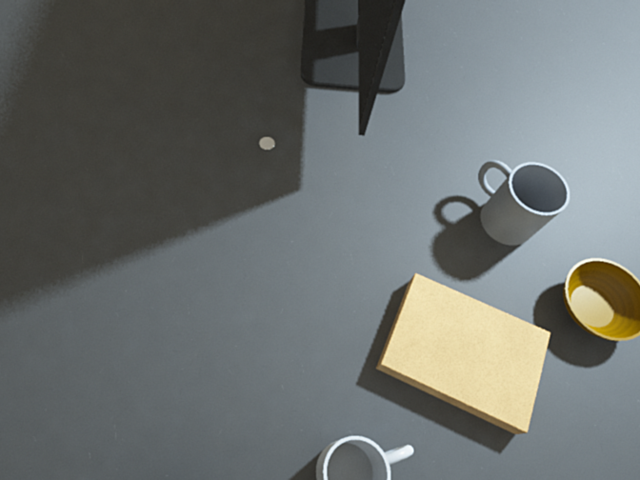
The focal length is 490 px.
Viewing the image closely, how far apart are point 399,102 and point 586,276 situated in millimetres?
371

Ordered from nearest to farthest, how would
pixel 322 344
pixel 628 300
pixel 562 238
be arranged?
pixel 322 344, pixel 628 300, pixel 562 238

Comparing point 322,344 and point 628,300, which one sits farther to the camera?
point 628,300

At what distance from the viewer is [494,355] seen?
594mm

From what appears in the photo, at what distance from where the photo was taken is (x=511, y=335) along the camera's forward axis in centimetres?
60.7

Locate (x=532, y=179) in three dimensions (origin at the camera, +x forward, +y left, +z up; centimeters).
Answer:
(67.2, -28.7, 8.2)

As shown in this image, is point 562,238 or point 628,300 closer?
point 628,300

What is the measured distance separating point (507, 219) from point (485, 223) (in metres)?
0.047

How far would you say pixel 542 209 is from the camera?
0.686 metres

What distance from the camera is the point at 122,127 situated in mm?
711

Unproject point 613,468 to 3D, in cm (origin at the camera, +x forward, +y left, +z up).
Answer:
(58.1, -34.0, -26.4)

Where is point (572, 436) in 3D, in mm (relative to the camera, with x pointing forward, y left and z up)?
(591, -299, -233)

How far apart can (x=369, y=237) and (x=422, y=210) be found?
0.302ft

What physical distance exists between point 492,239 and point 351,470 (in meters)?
0.361

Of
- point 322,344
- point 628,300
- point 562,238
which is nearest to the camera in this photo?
point 322,344

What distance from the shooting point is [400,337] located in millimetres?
591

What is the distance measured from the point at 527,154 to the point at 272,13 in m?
0.482

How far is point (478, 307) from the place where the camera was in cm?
61.9

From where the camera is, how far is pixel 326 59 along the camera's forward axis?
0.794 m

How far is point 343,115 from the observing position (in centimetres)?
76.1

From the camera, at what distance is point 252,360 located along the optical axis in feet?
1.929

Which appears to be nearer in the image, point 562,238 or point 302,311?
point 302,311

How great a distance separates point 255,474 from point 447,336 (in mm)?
273
